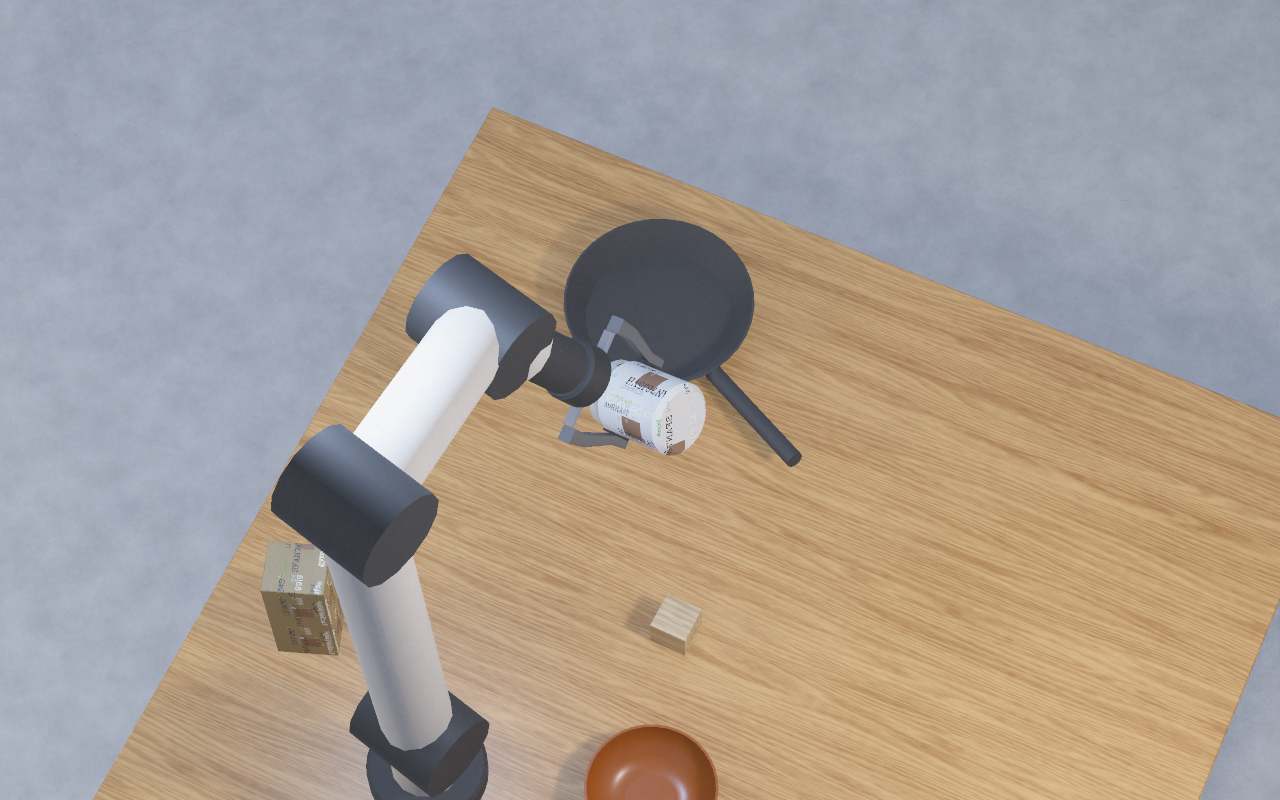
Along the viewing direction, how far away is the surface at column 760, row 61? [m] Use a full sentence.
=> The z-distance from the camera to the surface at column 760, row 61 is 4.93 meters.
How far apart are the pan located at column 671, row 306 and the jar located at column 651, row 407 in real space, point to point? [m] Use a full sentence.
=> The pan located at column 671, row 306 and the jar located at column 651, row 407 sit about 0.52 meters from each other.
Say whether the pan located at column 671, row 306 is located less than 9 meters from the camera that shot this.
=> Yes
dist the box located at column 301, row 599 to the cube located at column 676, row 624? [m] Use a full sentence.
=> As the crow flies, the box located at column 301, row 599 to the cube located at column 676, row 624 is 0.45 meters.
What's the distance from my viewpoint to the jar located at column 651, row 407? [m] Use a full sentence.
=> The scene depth at the jar located at column 651, row 407 is 3.39 meters.
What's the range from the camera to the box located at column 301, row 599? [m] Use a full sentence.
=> Looking through the camera, the box located at column 301, row 599 is about 3.54 meters away.
